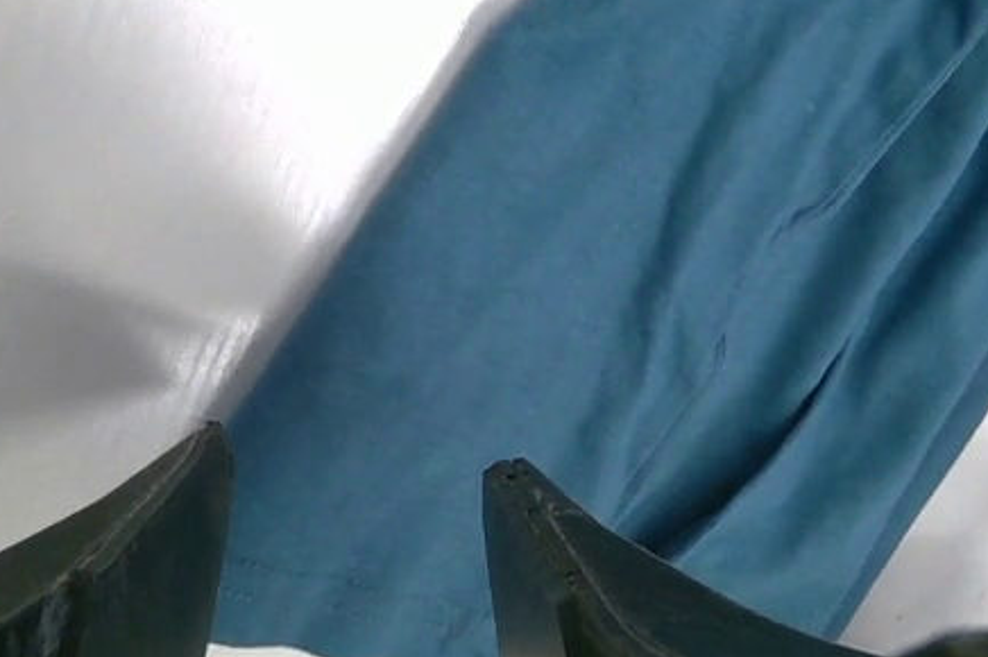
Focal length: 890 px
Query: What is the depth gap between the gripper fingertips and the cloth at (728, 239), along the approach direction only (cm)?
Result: 7
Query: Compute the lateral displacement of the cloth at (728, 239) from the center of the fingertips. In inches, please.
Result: 3 to the right
